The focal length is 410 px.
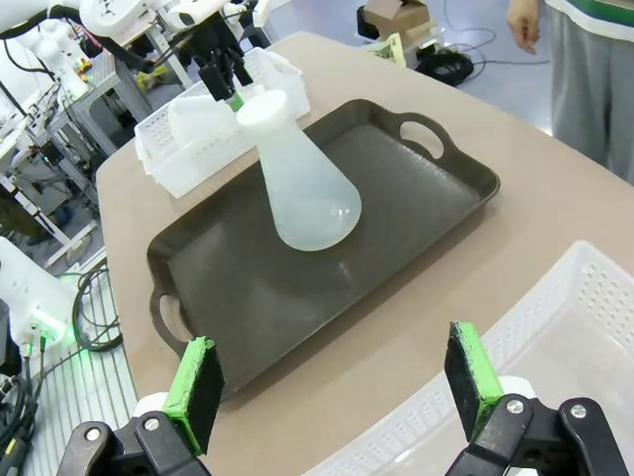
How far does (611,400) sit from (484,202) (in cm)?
22.8

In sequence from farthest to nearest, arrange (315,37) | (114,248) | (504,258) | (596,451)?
(315,37) > (114,248) > (504,258) > (596,451)

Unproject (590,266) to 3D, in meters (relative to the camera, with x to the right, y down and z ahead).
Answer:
(0.217, 0.021, 0.269)

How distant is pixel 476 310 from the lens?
351 mm

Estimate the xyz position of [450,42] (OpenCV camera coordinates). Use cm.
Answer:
(84.6, -126.3, 229.9)

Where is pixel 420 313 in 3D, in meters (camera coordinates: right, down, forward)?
(0.099, 0.071, 0.372)

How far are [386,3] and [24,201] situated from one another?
8.039ft

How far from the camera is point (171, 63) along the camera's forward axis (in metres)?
2.238

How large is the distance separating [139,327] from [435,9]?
9.974 ft

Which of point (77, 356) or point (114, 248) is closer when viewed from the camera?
point (114, 248)

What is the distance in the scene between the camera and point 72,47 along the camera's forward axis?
2420mm

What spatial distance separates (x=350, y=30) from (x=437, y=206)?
9.079ft

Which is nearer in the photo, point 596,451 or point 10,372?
point 596,451

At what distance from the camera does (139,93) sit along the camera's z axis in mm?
2536

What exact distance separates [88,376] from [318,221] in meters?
0.576

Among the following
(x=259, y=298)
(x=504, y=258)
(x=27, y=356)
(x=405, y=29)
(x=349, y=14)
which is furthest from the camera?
(x=349, y=14)

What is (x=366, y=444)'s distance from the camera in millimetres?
256

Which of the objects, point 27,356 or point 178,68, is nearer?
point 27,356

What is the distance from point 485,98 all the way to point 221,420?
78.54 inches

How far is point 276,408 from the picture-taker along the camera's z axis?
1.189 feet

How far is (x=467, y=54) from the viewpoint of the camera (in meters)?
2.163

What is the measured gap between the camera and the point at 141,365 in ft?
1.481

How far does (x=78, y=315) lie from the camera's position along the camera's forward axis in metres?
0.751
